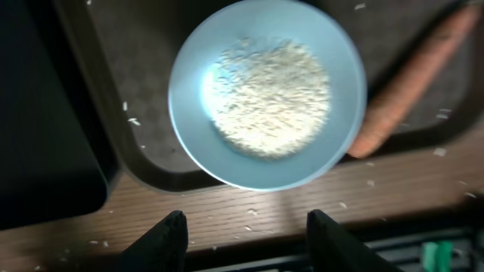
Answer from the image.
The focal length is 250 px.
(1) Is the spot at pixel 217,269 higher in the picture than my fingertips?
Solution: No.
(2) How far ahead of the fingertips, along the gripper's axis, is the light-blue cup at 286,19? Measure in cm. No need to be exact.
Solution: About 10 centimetres.
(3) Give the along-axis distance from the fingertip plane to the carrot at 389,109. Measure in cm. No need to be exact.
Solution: About 9 centimetres.
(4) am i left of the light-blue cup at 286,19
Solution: Yes.
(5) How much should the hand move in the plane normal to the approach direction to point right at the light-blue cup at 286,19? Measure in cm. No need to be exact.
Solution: 3 centimetres to the right, then 7 centimetres up.
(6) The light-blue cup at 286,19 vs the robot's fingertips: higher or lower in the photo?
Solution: Higher.
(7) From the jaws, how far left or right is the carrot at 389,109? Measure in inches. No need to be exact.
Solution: 4 inches to the right.
